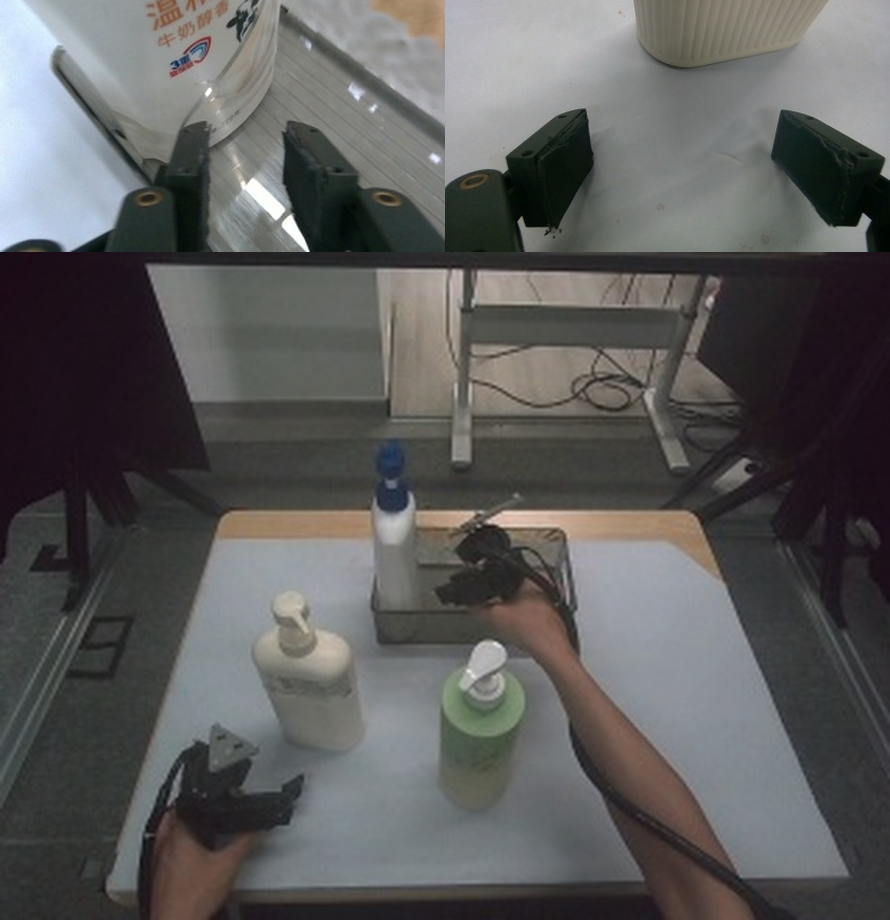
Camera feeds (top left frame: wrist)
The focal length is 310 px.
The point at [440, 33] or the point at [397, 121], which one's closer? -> point at [440, 33]
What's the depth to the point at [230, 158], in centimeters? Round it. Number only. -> 19
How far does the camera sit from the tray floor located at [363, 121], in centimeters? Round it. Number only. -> 19
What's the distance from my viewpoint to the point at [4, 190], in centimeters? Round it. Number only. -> 19
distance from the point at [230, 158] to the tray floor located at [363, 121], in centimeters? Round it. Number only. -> 9
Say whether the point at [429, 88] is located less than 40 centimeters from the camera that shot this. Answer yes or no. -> Yes
